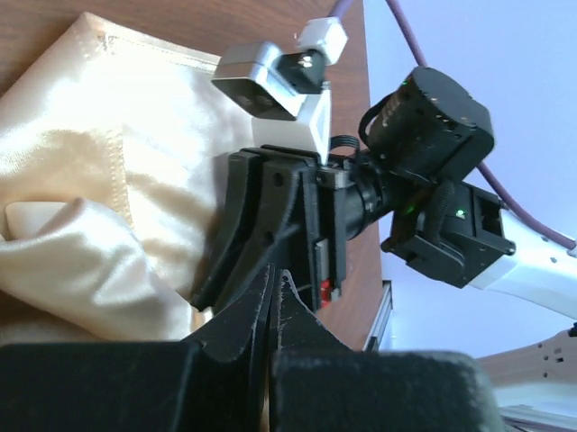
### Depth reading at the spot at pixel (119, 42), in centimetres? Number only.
16.8

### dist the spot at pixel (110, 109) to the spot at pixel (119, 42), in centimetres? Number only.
3.6

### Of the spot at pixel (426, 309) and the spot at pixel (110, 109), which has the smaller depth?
spot at pixel (110, 109)

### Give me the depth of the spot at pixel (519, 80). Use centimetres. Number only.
62.5

